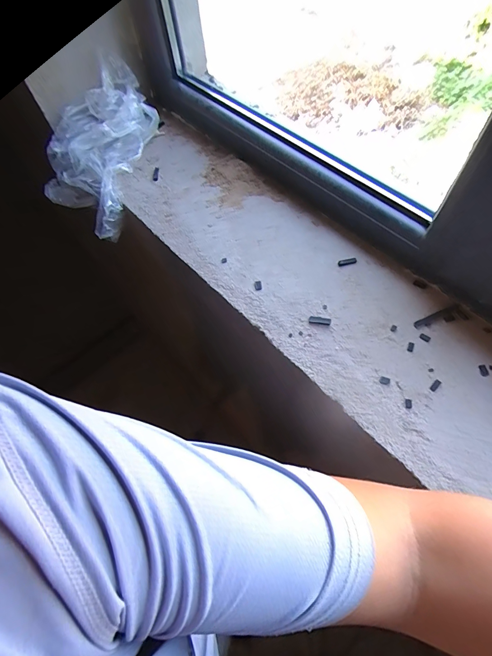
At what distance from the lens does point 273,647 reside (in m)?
1.700

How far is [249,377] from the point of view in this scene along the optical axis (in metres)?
0.942

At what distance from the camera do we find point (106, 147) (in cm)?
67.7

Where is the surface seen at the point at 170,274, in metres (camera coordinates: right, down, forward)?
(-0.166, -0.117, 0.759)

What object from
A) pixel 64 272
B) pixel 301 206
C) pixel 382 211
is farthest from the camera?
pixel 64 272

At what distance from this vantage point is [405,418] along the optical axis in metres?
0.432

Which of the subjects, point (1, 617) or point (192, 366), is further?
point (192, 366)

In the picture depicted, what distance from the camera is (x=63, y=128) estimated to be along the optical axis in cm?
67.3

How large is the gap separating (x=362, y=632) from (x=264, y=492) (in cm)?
216.3

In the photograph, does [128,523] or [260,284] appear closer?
[128,523]

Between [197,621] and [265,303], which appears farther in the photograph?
[265,303]

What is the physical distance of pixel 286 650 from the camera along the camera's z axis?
1.703m

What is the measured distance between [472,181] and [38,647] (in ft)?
1.580

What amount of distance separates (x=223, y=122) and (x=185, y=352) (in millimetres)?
539

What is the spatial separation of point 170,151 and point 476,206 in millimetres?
552

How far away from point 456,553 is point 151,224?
22.86 inches

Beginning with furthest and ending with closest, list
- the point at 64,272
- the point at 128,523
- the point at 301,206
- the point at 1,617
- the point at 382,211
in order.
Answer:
1. the point at 64,272
2. the point at 301,206
3. the point at 382,211
4. the point at 128,523
5. the point at 1,617

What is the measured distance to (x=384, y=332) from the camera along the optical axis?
19.08 inches

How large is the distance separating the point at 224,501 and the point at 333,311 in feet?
1.244

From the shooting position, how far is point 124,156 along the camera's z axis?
2.143 ft

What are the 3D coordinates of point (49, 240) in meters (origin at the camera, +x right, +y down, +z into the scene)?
(-0.458, -0.204, 0.808)

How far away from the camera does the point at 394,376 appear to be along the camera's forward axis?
0.457 m

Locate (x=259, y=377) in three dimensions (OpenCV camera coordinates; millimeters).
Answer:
(37, 132, 934)
